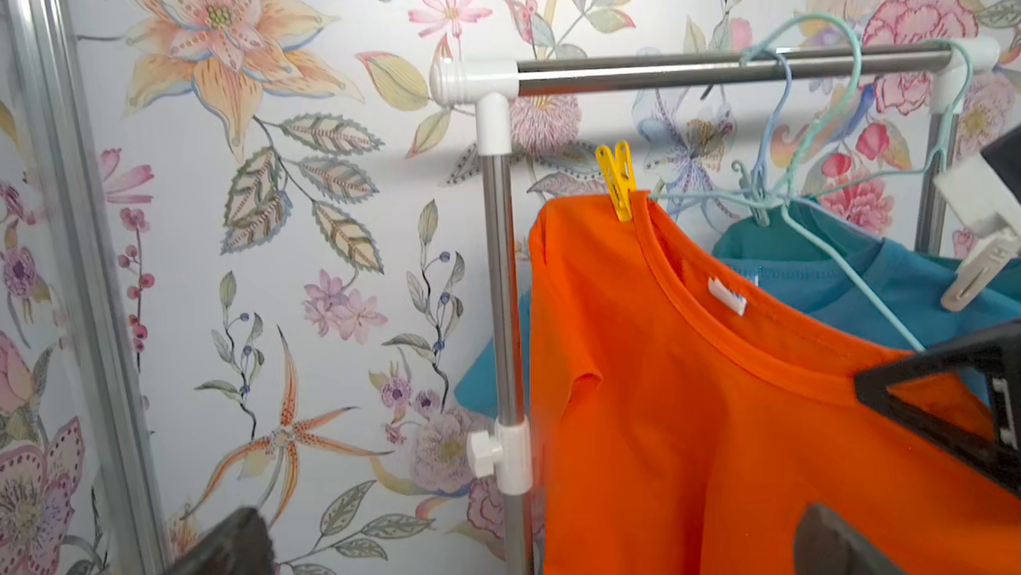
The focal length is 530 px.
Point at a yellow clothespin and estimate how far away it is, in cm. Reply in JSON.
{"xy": [623, 182], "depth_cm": 38.6}
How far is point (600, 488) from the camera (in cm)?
36.2
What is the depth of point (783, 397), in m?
0.301
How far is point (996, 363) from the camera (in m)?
0.214
